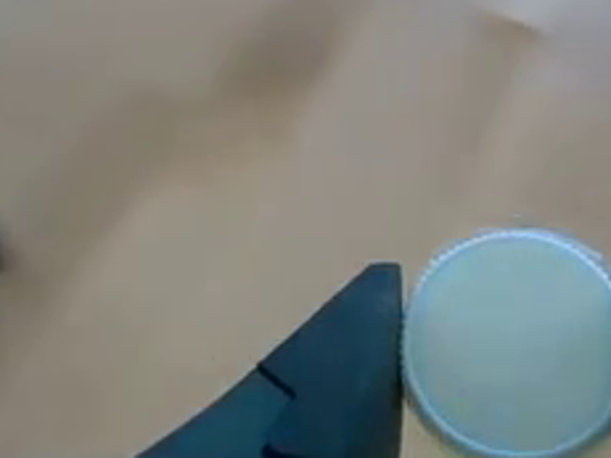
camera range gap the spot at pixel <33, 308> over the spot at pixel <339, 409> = 318mm
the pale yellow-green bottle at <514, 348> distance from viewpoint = 95mm
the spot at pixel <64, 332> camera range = 383mm
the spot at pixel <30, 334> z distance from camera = 383mm
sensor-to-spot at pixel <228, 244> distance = 400mm
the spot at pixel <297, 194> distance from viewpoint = 412mm
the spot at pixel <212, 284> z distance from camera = 390mm
